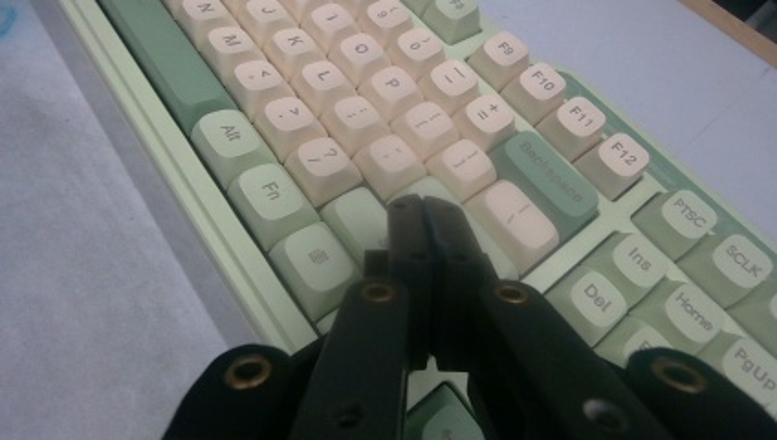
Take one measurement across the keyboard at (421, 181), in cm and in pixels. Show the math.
Physical size: about 20.0 cm
Edge pixels: (144, 144), (748, 225)
Size in pixels = sqrt((748 - 144)^2 + (225 - 144)^2) = 609 px
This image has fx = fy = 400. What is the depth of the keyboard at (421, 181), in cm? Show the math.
Distance = focal length * physical size / size in pixels = 400 * 20.0 / 609 = 13.1 cm
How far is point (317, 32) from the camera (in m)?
0.144
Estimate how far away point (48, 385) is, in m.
0.100
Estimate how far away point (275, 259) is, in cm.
10.5
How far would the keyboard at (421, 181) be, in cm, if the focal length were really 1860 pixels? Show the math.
Distance = focal length * physical size / size in pixels = 1860 * 20.0 / 609 = 61.1 cm
